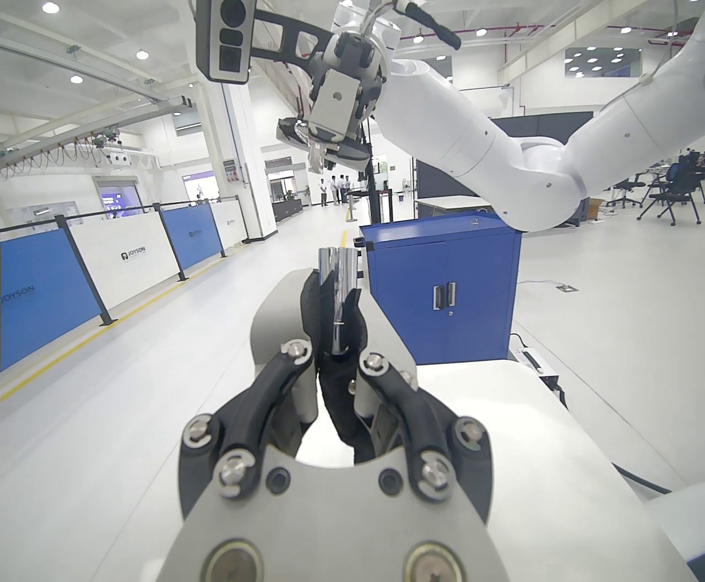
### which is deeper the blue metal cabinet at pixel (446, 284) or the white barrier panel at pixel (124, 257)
white barrier panel

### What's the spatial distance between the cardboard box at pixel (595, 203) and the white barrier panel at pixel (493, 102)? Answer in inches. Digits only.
143.7

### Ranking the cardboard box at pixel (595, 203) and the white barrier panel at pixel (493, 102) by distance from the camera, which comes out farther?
white barrier panel

